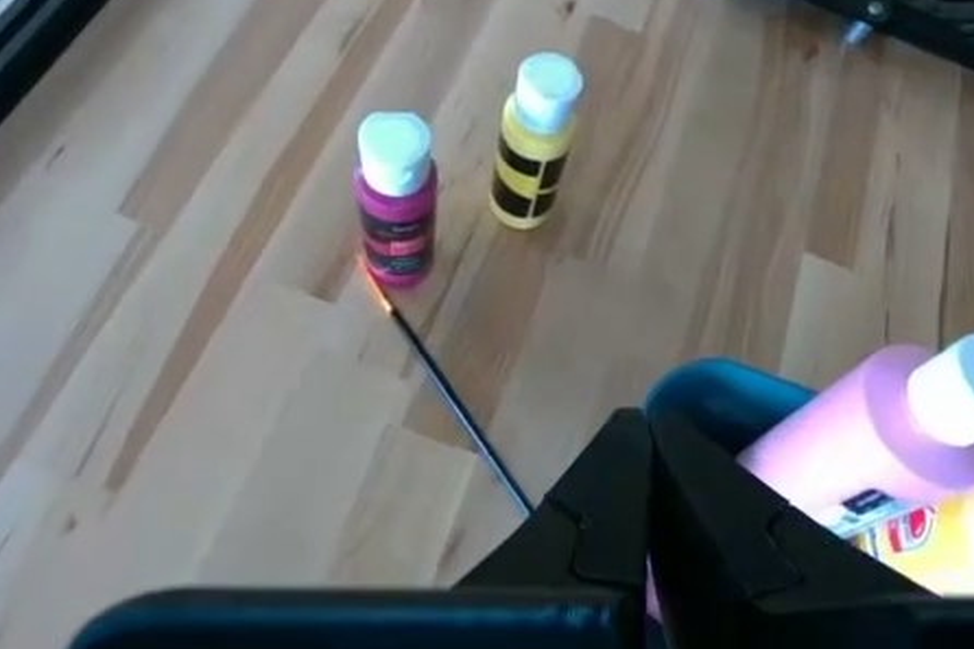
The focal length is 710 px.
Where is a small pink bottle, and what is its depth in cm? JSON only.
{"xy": [394, 178], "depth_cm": 27.2}
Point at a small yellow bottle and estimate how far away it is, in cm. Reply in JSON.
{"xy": [540, 108], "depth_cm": 29.5}
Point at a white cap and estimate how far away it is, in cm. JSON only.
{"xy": [972, 390], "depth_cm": 18.9}
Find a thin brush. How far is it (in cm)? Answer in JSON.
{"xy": [394, 313], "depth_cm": 34.3}
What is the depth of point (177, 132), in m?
0.358
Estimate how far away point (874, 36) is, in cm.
49.4
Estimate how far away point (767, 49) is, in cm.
46.8
